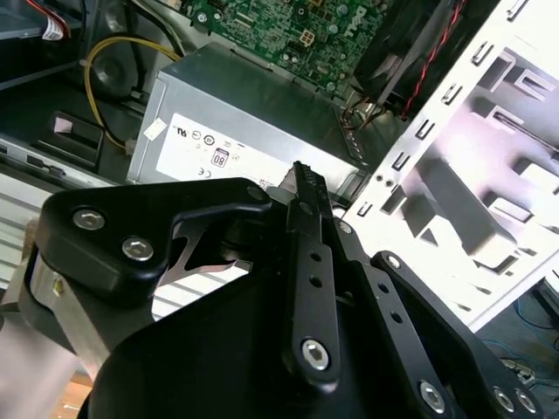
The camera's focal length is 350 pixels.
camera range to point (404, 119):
0.207m
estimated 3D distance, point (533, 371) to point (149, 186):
2.479m
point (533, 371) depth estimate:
1.891m
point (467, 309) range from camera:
0.505m
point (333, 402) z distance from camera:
0.064m
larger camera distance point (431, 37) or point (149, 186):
Point (431, 37)
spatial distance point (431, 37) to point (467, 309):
0.452m
